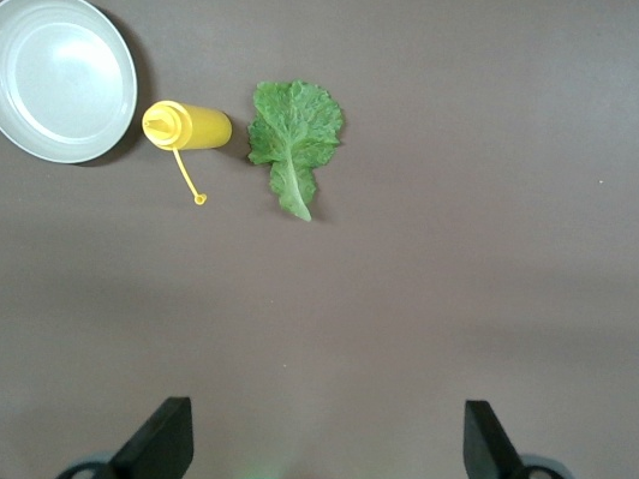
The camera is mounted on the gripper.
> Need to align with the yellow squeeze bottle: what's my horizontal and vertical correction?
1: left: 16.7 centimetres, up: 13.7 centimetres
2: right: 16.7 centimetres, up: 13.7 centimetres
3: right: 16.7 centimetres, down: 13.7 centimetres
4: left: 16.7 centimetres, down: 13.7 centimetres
1: left: 16.7 centimetres, up: 13.7 centimetres
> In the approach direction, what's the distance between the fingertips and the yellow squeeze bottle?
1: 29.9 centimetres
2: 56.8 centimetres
1: 29.9 centimetres
